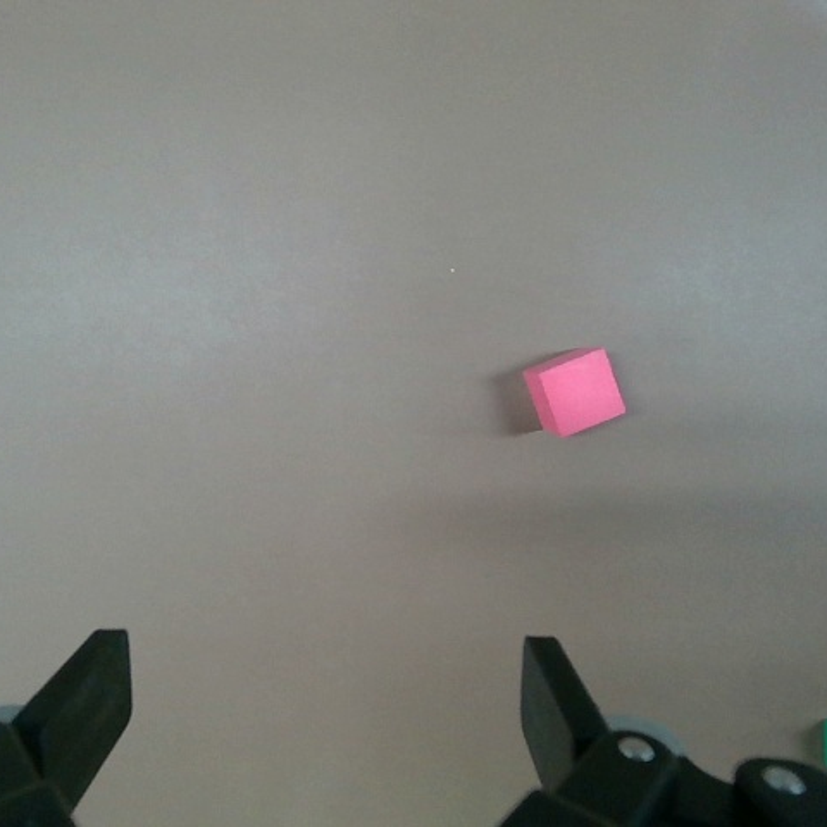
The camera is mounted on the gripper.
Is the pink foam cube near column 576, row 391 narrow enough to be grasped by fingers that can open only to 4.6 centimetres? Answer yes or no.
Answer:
No
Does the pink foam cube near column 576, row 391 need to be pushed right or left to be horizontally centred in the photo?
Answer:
left
